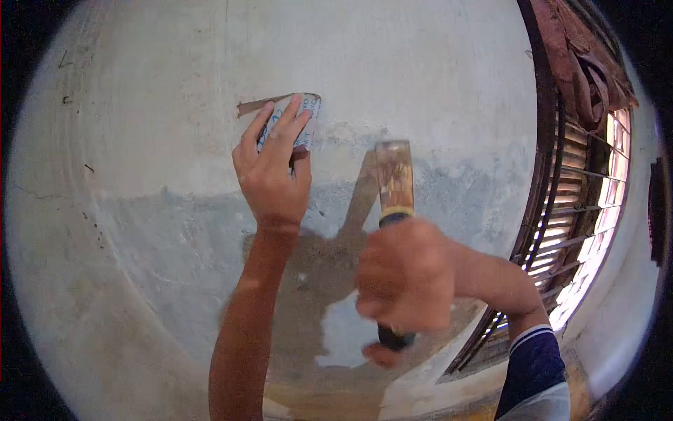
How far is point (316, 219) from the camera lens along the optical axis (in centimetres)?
28.0

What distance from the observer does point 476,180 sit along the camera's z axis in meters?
0.249

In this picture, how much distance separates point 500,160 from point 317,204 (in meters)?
0.266

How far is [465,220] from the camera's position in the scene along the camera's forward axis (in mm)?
275

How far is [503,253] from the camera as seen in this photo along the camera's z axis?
0.299 metres

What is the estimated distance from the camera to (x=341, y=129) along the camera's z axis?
233mm

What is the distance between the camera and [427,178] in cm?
25.2

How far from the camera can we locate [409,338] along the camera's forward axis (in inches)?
4.93

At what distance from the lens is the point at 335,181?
0.259 m

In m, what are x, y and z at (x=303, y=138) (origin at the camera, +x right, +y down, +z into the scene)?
(-0.035, -0.077, 0.217)

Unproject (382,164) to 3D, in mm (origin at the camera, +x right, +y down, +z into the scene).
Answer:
(45, -47, 206)

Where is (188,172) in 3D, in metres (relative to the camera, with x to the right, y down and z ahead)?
(-0.217, -0.058, 0.257)

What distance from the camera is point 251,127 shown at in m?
0.204
